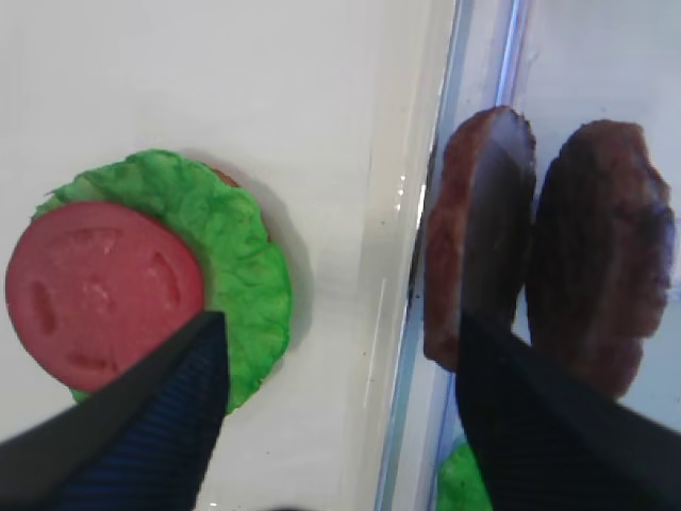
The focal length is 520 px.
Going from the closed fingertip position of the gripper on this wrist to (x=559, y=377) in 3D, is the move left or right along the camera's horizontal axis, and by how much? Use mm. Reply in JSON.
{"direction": "right", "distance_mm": 37}

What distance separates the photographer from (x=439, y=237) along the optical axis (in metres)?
0.146

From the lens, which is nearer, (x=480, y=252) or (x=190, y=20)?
(x=480, y=252)

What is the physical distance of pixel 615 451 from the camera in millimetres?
64

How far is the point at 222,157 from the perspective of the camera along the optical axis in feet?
0.765

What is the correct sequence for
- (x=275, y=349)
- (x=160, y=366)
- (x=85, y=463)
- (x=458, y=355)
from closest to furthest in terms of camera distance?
(x=85, y=463) < (x=160, y=366) < (x=458, y=355) < (x=275, y=349)

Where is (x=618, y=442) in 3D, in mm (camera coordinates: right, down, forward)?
(35, 26, 67)

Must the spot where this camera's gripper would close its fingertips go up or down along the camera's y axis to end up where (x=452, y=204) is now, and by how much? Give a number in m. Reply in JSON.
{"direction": "up", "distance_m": 0.035}

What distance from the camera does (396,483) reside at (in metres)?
0.245

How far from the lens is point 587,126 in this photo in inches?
6.68

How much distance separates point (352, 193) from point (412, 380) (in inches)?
3.54

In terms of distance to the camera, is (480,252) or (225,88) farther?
(225,88)

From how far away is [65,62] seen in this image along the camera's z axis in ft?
0.773

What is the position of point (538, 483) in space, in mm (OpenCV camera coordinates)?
(29, 36, 78)

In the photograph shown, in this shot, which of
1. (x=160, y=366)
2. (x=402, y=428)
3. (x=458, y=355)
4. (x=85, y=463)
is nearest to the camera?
(x=85, y=463)

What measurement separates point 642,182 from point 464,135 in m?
0.048

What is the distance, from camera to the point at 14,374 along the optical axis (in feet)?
0.854

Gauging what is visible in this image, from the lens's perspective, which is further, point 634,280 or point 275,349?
point 275,349

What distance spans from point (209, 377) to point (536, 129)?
0.576 feet

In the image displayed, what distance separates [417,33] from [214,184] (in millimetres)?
106

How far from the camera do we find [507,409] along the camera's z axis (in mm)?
92

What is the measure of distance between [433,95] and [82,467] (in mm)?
196

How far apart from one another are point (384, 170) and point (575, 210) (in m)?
0.085

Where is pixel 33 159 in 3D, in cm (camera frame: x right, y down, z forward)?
(-14.5, -3.8, 24.6)

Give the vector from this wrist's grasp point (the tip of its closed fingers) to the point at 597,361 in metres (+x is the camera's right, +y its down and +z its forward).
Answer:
(0.069, 0.008, 0.018)

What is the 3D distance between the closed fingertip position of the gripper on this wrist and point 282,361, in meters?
0.127

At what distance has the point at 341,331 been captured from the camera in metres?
0.238
